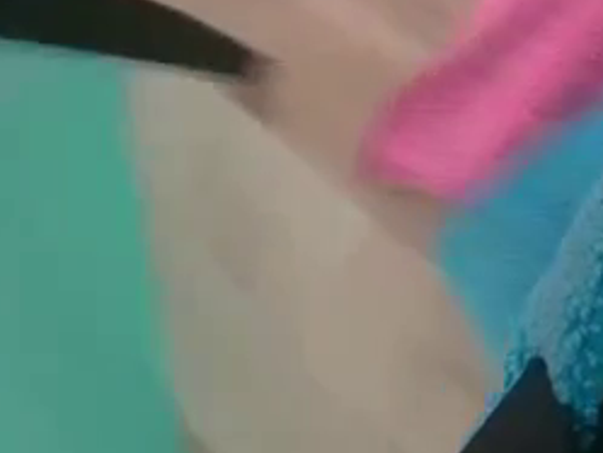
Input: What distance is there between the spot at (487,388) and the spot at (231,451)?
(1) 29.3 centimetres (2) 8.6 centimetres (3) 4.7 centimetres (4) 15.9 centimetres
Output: (2) 8.6 centimetres
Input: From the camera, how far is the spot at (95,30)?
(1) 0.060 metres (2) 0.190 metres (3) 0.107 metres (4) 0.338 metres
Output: (3) 0.107 metres
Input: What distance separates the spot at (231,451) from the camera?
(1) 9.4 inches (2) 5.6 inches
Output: (1) 9.4 inches
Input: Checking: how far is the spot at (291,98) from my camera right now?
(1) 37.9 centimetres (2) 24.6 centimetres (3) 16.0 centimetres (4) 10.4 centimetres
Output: (2) 24.6 centimetres
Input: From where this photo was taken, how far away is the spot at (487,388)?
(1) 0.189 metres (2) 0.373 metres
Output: (1) 0.189 metres
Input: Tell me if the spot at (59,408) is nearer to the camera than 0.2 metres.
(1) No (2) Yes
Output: (1) No
